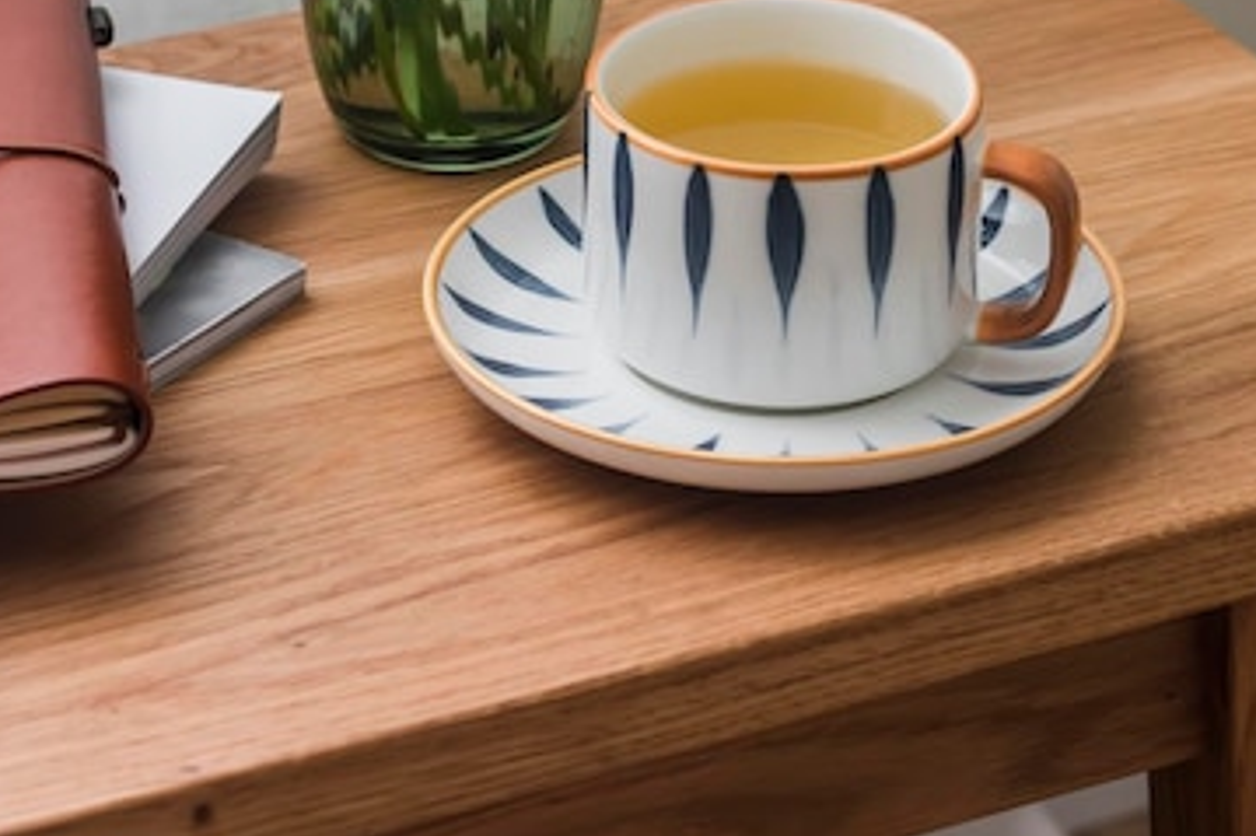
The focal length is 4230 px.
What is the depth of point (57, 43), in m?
1.095
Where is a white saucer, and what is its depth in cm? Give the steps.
Position in the image: (746, 449)
Endpoints: (432, 330), (1089, 386)
Span in pixels = √((1089 - 432)² + (386 - 330)²) = 659 px
Real span ≈ 15.6 cm
Distance = focal length × real span / span in pixels = 4230 × 15.6 / 659 = 100.1 cm
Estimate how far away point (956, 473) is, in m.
0.987
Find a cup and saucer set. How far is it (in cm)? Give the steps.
Position in the image: (781, 260)
Endpoints: (432, 267), (1110, 260)
Span in pixels = √((1110 - 432)² + (267 - 260)²) = 678 px
Real span ≈ 15.9 cm
Distance = focal length × real span / span in pixels = 4230 × 15.9 / 678 = 99.2 cm
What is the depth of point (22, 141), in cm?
103.8
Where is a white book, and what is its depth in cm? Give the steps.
Position in the image: (180, 159)
Endpoints: (138, 302), (208, 78)
Span in pixels = √((208 - 138)² + (302 - 78)²) = 235 px
Real span ≈ 6.0 cm
Distance = focal length × real span / span in pixels = 4230 × 6.0 / 235 = 108.0 cm
